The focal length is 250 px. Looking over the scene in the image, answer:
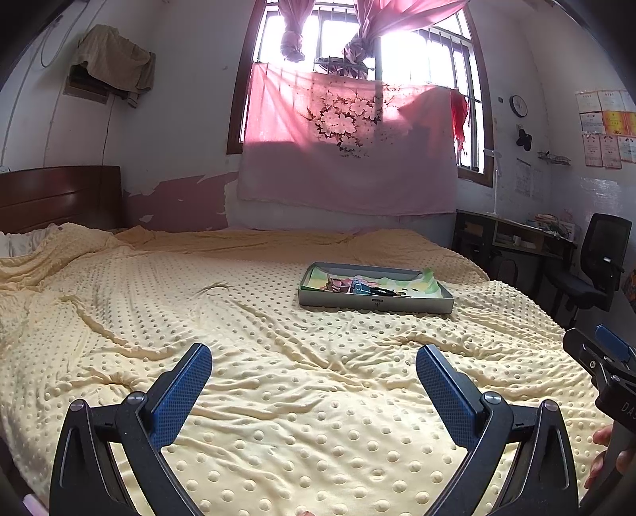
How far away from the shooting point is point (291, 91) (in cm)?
117.9

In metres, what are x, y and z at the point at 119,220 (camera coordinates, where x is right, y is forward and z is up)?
(-1.374, 1.290, 0.395)

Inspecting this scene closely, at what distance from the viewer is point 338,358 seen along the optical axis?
1.125ft

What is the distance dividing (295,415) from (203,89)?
5.855 feet

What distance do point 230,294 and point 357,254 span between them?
29.52 inches

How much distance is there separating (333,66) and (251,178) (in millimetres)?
935

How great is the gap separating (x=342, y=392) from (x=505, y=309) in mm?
499

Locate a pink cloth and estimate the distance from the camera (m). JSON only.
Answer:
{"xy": [350, 151], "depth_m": 1.279}

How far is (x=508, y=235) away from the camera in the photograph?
1.080m

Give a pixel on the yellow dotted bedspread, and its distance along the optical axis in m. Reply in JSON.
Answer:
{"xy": [254, 357], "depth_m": 0.302}

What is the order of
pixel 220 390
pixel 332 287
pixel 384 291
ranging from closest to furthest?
pixel 220 390 < pixel 384 291 < pixel 332 287

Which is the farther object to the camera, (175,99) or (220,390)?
(175,99)

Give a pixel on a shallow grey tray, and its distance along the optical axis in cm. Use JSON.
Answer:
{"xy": [376, 305], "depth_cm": 49.2}

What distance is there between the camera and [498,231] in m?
1.049

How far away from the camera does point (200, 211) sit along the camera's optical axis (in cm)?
139.6

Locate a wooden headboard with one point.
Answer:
(60, 197)

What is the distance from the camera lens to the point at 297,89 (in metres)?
1.176

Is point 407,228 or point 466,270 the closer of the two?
point 466,270

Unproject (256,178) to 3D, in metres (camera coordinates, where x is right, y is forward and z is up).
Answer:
(-0.336, 1.322, 0.572)

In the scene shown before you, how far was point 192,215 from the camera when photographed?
1402 millimetres

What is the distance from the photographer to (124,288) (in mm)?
481
